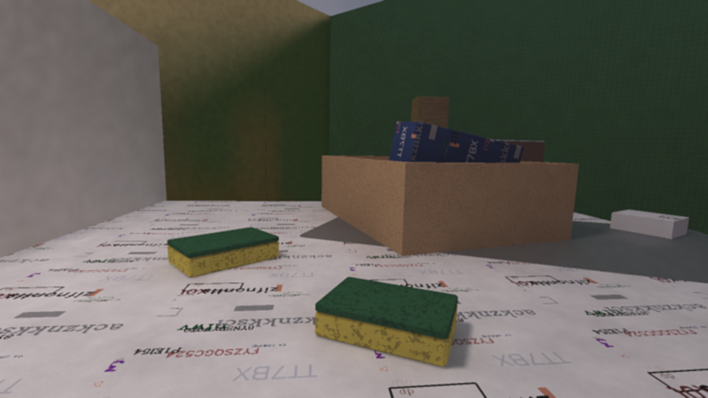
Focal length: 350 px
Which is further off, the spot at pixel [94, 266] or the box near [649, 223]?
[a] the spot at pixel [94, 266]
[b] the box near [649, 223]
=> b
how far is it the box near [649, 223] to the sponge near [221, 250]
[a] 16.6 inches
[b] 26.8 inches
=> b
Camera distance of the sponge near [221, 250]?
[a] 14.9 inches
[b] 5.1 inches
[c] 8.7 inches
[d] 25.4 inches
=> a
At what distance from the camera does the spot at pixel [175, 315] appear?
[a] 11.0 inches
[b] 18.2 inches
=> a
